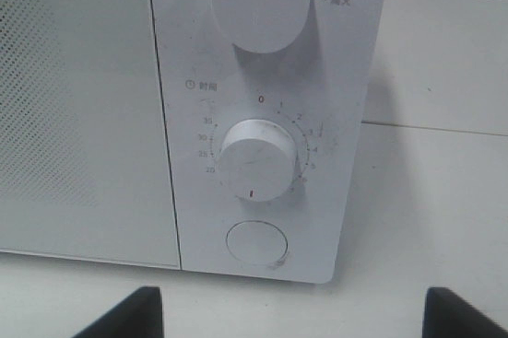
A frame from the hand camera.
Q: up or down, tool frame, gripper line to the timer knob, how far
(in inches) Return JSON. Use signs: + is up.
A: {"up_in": 0.5}
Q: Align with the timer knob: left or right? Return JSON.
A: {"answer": "left"}
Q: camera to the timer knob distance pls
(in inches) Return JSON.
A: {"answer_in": 8.3}
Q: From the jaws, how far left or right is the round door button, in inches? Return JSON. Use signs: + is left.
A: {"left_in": 0.8}
